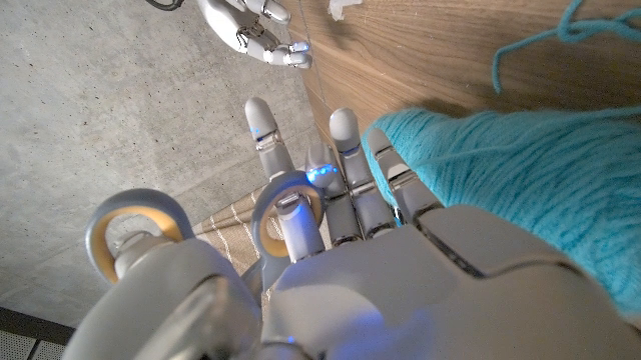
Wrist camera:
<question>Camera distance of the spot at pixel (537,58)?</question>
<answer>approx. 15.8 cm</answer>
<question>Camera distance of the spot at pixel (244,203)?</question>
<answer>approx. 104.8 cm</answer>
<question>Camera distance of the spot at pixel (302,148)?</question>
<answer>approx. 104.9 cm</answer>
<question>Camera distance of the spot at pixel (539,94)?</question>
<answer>approx. 16.6 cm</answer>
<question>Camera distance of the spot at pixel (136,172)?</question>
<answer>approx. 85.8 cm</answer>
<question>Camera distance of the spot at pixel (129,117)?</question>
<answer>approx. 75.2 cm</answer>
